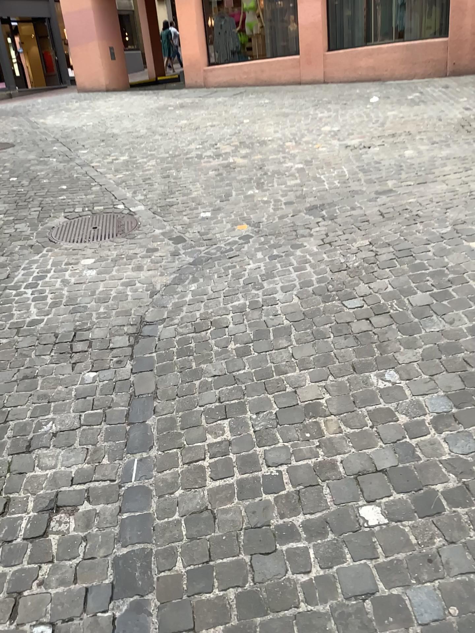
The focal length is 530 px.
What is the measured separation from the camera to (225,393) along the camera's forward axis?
2.31 metres

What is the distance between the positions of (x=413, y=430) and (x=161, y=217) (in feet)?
9.93

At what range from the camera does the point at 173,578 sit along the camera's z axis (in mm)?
1578

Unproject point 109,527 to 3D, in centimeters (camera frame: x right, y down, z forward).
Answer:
(-43, 73, 178)

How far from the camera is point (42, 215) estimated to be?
185 inches

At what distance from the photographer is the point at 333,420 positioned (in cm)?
204

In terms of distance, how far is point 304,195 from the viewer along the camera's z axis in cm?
451

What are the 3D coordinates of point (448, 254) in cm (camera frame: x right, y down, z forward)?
(120, -31, 299)

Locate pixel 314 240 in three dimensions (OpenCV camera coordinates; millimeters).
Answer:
(526, -472, 3561)

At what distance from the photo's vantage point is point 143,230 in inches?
165

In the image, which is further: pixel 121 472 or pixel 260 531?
pixel 121 472

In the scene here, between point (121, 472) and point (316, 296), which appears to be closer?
point (121, 472)

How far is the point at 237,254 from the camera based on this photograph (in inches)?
140

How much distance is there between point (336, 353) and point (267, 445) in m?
0.61

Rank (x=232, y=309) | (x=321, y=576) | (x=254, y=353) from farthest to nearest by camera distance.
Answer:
(x=232, y=309) > (x=254, y=353) > (x=321, y=576)

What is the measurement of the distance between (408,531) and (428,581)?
16 centimetres

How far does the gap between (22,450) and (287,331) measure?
1304 millimetres

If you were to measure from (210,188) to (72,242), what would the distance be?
1473 mm

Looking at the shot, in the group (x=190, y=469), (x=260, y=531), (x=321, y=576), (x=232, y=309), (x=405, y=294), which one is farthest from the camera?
(x=232, y=309)

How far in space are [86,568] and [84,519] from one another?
194mm

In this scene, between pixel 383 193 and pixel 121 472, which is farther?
pixel 383 193

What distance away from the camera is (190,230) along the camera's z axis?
4086mm

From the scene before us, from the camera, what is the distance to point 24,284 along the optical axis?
136 inches
